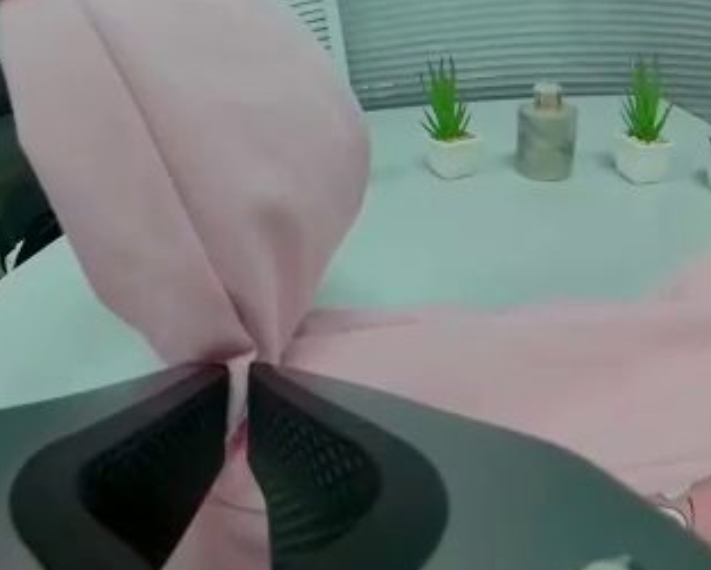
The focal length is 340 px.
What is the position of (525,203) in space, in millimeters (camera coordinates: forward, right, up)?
(344, 174, 74)

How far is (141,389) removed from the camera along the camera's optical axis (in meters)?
0.080

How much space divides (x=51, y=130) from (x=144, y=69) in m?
0.040

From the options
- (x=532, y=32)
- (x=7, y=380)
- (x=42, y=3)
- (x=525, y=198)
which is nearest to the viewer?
(x=42, y=3)

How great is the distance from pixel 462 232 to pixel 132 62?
293 millimetres

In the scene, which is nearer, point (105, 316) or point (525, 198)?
point (105, 316)

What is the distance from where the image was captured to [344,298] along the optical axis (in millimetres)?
267

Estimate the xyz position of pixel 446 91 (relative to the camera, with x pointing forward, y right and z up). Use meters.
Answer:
(0.355, 0.112, 0.206)

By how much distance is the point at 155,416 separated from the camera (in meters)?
0.070

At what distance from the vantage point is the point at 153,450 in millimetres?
69

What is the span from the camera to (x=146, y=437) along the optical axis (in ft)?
0.214

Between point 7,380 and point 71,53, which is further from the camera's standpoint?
point 7,380

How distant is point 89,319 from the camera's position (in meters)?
0.251

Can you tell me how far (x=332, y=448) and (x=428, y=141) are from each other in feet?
1.253

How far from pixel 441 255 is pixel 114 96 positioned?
26.5cm

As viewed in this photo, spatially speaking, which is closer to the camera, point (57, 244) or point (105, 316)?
point (105, 316)

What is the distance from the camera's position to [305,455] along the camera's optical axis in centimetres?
8.7

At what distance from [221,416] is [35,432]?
59 millimetres

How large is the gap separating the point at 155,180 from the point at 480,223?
0.298 meters

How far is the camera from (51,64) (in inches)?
2.75

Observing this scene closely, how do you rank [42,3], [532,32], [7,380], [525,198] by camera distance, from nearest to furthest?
[42,3]
[7,380]
[525,198]
[532,32]

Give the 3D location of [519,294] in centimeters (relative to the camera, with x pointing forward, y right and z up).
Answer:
(25.5, 11.7, -0.9)

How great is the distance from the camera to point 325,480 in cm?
8.2
